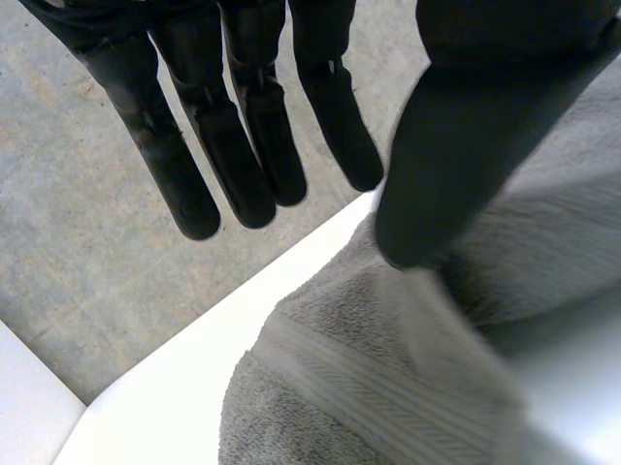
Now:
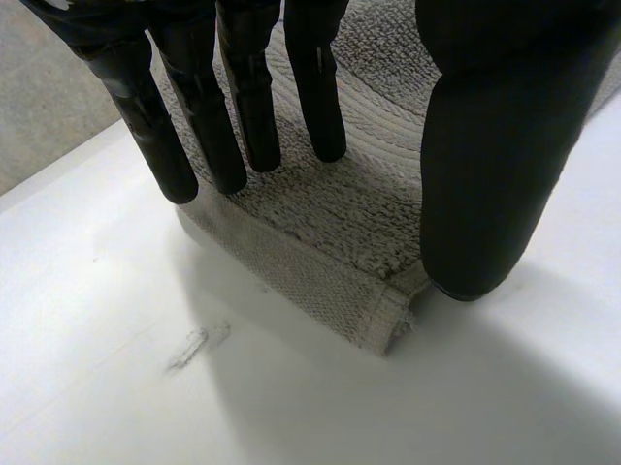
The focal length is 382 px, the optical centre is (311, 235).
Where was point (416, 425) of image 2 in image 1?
out of view
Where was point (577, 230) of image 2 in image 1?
out of view
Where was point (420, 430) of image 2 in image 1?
out of view
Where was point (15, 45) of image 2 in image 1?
[146, 253]
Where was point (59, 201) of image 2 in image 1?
[161, 405]
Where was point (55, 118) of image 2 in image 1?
[169, 305]
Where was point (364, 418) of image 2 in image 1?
out of view
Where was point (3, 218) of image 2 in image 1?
[118, 410]
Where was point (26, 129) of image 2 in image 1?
[147, 317]
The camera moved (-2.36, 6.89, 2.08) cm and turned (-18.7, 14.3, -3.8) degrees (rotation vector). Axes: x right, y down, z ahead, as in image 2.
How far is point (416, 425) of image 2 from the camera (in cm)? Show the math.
Match in image 1: out of view, so can't triangulate
Depth ≈ 8.9 cm
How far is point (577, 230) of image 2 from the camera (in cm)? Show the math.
Match in image 1: out of view, so can't triangulate
Depth ≈ 11.1 cm
